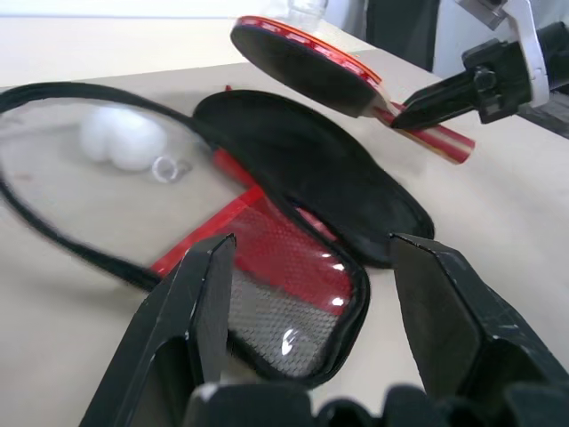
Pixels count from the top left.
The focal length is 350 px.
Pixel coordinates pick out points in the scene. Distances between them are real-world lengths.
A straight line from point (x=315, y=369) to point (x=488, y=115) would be 243 mm long.
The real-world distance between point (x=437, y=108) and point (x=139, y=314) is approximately 304 mm.
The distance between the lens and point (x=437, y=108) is 301 mm.
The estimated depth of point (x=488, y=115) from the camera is 287 mm.
